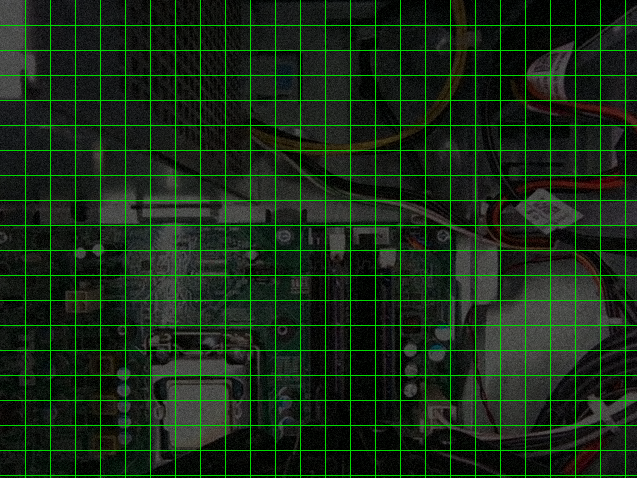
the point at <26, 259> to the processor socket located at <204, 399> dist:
10.6 centimeters.
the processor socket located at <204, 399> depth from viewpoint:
17.7 centimeters.
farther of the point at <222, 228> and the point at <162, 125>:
The point at <222, 228>.
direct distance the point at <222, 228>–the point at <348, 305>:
6.8 centimeters.
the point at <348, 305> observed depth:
17.1 centimeters.
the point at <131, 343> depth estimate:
18.3 centimeters.
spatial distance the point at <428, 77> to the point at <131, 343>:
19.0 centimeters.
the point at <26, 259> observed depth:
18.3 centimeters.
